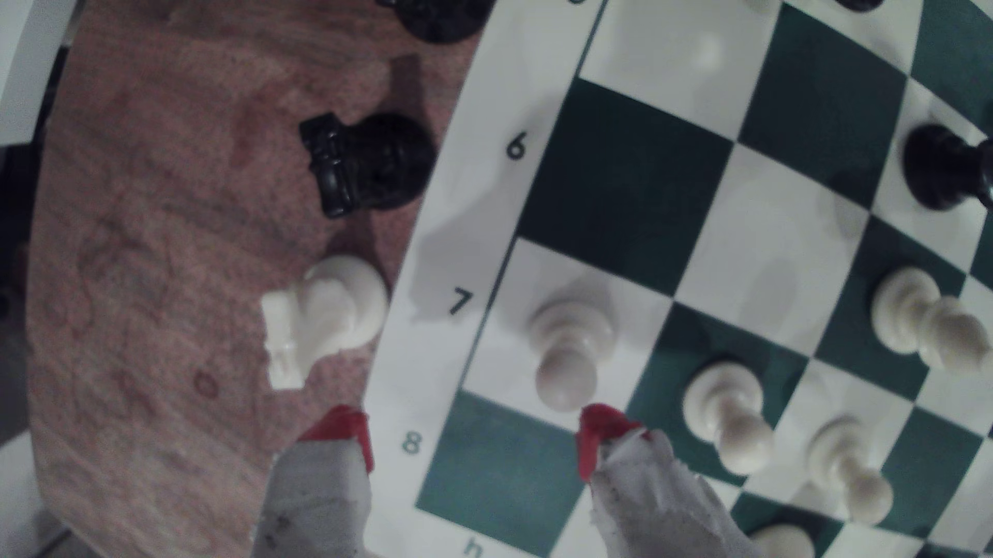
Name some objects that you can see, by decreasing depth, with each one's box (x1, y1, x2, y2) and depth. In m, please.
1. white chess pawn: [531, 301, 615, 412], 0.133 m
2. white chess pawn: [807, 417, 894, 525], 0.132 m
3. green and white chessboard: [366, 0, 993, 558], 0.130 m
4. white chess pawn: [261, 256, 388, 390], 0.128 m
5. white chess pawn: [683, 362, 774, 475], 0.127 m
6. black chess piece: [299, 113, 435, 219], 0.119 m
7. white chess pawn: [871, 268, 993, 375], 0.119 m
8. black chess piece: [903, 125, 993, 210], 0.109 m

